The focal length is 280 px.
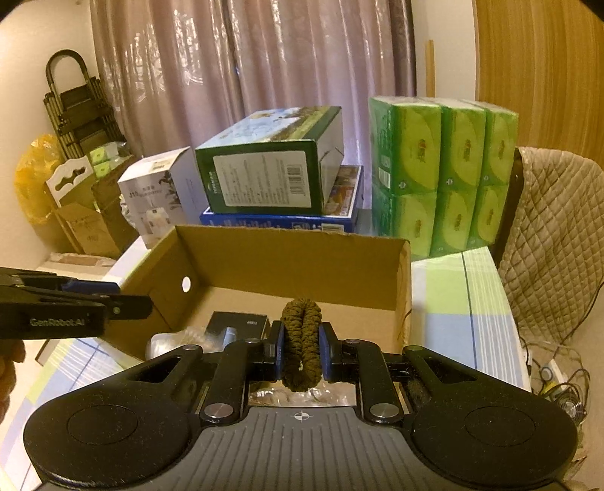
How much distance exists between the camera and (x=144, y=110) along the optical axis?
1304 mm

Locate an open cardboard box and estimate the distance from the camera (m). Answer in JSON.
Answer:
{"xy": [279, 257], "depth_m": 0.379}

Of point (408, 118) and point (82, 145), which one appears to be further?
point (82, 145)

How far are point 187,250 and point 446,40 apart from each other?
748mm

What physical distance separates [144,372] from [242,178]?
1.272 feet

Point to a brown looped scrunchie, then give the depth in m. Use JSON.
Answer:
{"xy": [301, 348], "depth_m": 0.114}

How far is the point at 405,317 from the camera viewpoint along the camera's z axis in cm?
22.9

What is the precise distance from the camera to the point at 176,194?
497 millimetres

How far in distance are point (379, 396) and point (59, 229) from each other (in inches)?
65.17

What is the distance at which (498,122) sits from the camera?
317 millimetres

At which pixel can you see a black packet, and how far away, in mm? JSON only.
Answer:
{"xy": [236, 323], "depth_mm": 341}

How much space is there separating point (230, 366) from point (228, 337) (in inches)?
9.75

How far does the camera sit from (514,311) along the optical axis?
573 millimetres

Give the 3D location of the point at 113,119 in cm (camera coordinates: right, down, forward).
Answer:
(-124.6, -93.1, 140.1)

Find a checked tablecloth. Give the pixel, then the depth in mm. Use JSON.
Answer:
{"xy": [457, 298], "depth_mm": 387}

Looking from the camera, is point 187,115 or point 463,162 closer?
point 463,162

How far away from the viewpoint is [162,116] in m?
1.31

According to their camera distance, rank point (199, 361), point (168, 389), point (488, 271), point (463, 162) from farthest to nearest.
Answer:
point (488, 271), point (463, 162), point (199, 361), point (168, 389)

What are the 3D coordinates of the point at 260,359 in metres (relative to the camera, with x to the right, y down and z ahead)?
(-0.013, 0.032, 0.088)

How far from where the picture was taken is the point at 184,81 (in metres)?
1.17

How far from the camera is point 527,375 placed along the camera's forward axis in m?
0.26
